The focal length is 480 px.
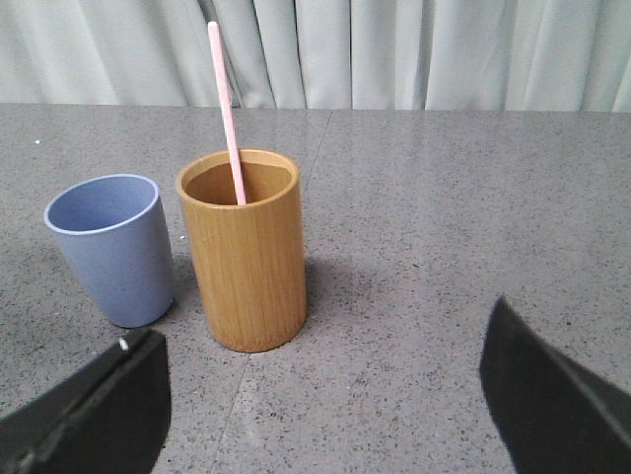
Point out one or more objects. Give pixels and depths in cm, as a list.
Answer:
- thin pale pink chopstick (225, 113): 34.1 cm
- bamboo cylinder (248, 250): 31.1 cm

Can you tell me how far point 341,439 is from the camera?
0.307 metres

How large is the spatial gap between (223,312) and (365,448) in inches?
5.14

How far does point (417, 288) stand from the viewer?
1.363ft

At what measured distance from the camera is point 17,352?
380 mm

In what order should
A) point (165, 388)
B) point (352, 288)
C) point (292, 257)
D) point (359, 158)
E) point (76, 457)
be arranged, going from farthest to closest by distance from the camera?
point (359, 158) → point (352, 288) → point (292, 257) → point (165, 388) → point (76, 457)

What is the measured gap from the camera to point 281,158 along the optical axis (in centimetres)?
34.4

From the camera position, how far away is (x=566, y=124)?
0.659 metres

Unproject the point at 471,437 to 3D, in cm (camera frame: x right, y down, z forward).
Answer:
(9.9, 13.2, 30.4)

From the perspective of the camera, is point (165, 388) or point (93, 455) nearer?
point (93, 455)

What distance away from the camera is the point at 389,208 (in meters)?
0.516

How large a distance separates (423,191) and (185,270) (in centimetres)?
27.0

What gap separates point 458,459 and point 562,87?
566 mm

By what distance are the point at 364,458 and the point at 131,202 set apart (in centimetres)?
25.4

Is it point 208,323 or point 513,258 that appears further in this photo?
point 513,258

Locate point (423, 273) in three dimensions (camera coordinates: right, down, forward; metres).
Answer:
(0.099, 0.042, 0.432)

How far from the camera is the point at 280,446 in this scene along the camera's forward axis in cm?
30.6

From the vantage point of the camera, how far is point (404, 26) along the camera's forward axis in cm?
67.5
